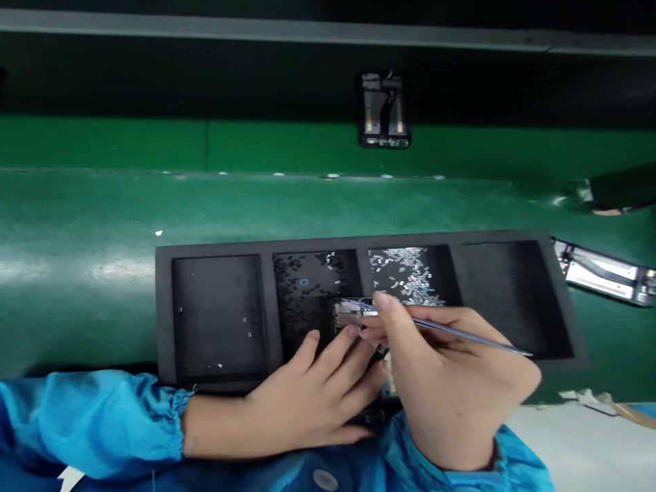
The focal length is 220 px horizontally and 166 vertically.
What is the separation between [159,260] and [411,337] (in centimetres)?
24.9

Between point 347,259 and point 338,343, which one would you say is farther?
point 347,259

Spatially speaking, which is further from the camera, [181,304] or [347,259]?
[347,259]

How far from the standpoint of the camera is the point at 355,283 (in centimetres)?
31.6

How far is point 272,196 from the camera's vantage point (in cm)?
29.8

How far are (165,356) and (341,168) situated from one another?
0.401 m

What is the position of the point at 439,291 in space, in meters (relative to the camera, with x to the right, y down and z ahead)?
(0.132, 0.079, 0.369)

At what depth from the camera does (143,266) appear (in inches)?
8.20

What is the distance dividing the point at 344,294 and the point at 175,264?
218mm

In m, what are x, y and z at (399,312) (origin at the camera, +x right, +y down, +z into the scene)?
(0.053, 0.071, 0.216)

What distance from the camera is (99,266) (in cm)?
18.5

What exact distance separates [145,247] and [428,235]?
1.175 feet

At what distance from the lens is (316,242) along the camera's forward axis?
0.285 meters

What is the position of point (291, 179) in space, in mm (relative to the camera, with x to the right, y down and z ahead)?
(-49, -125, 320)

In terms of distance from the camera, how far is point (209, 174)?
270mm

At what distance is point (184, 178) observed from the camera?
251mm

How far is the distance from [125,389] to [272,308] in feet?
0.581

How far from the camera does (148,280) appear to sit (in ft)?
0.688

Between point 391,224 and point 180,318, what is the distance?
327mm

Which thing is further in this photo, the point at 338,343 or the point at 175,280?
the point at 338,343

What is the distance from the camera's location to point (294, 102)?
1.136 ft
